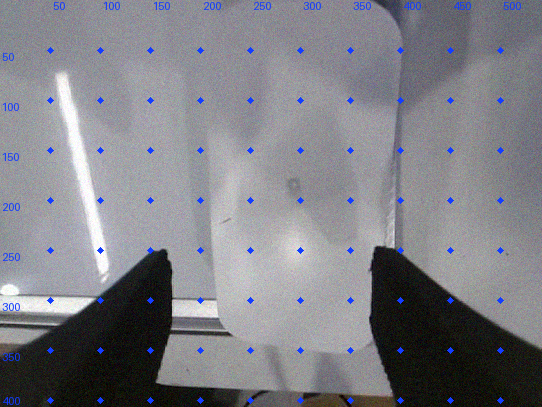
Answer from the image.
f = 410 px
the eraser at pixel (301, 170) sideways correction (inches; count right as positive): 0.4
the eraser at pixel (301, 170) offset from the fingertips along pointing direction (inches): 1.0
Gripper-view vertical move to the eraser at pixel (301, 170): up
